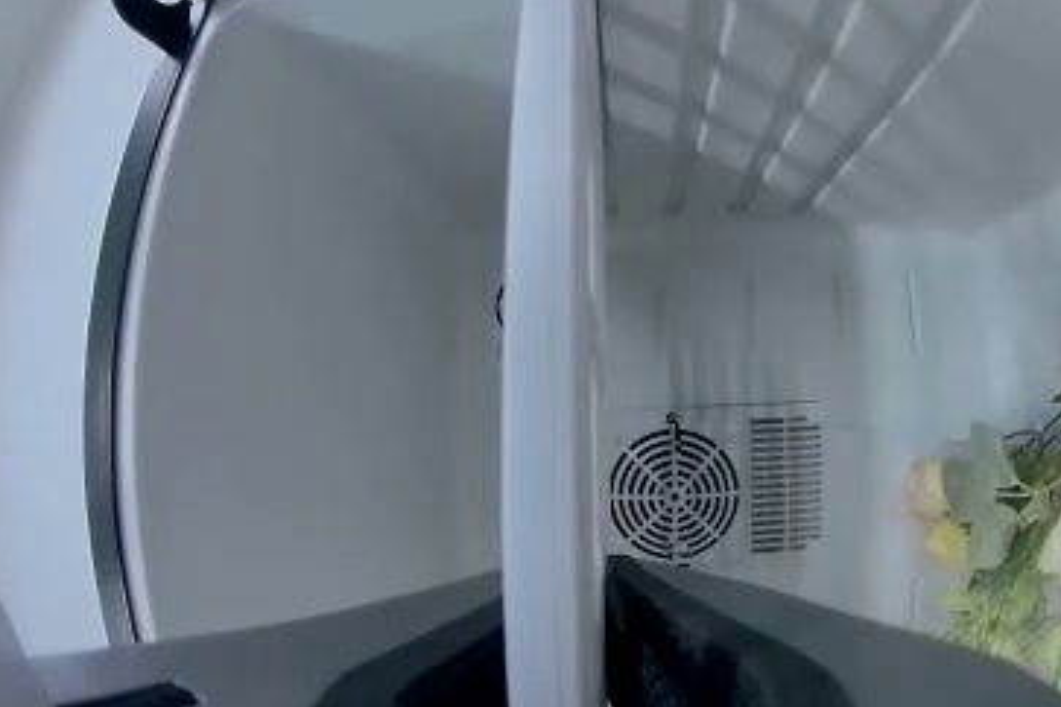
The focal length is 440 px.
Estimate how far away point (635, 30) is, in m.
0.126
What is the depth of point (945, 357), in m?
0.257
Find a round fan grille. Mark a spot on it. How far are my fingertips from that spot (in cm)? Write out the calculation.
Where the fingertips would meet: at (570, 561), depth ≈ 10.7 cm
Round fan grille: at (670, 483), depth ≈ 26.8 cm
Forward = object depth - fingertip depth = 26.8 - 10.7 = 16.1 cm
Right of the fingertips ≈ 5.3 cm
Down from the fingertips ≈ 2.9 cm
Straight-line distance = √(forward² + right² + down²) = √(16.1² + 5.3² + 2.9²) = 17.2 cm
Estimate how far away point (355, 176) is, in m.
0.157
